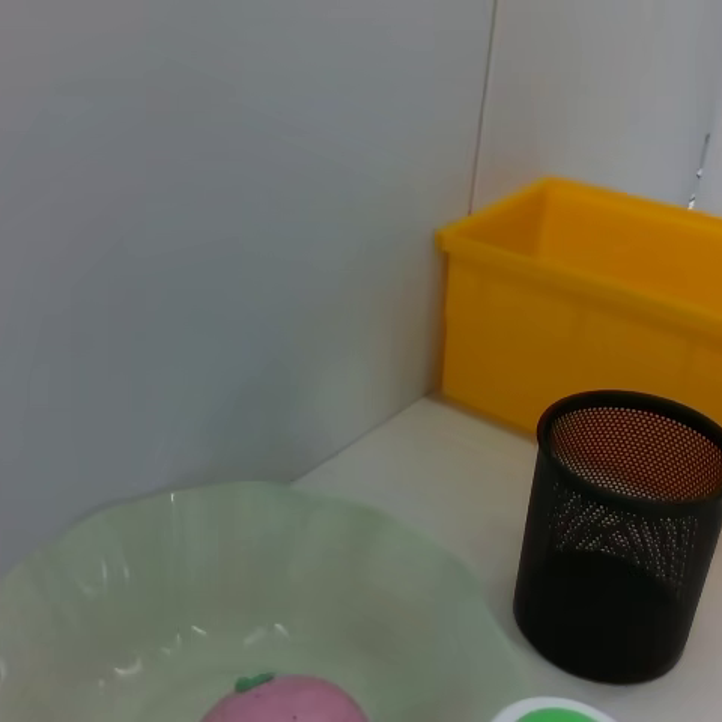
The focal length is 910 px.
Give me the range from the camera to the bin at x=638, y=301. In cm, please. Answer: 47.9 cm
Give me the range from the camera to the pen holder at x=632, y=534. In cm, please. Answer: 36.6 cm
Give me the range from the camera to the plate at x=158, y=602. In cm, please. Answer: 40.9 cm
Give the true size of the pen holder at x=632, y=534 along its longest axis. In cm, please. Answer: 13.0 cm
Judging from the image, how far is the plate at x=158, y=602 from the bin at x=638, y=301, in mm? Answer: 283 mm
